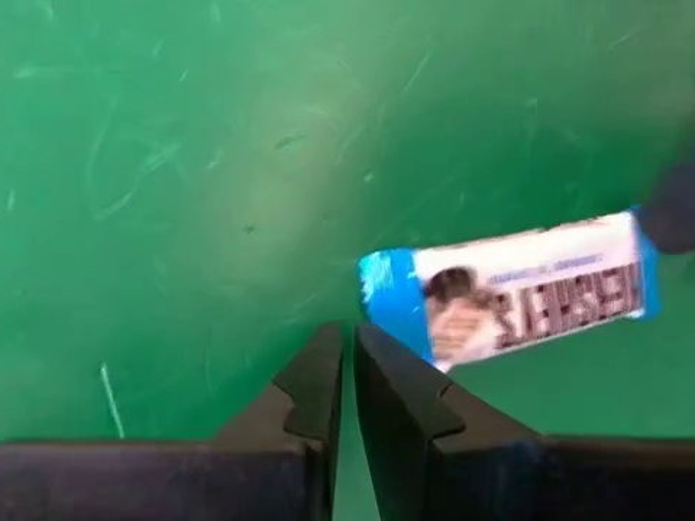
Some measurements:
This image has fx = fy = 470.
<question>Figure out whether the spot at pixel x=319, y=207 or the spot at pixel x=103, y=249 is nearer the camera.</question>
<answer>The spot at pixel x=103, y=249 is nearer.</answer>
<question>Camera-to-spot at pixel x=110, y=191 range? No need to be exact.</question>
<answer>It's roughly 97 mm from the lens.</answer>
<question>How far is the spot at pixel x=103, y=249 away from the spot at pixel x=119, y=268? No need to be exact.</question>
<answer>It comes to 5 mm.</answer>
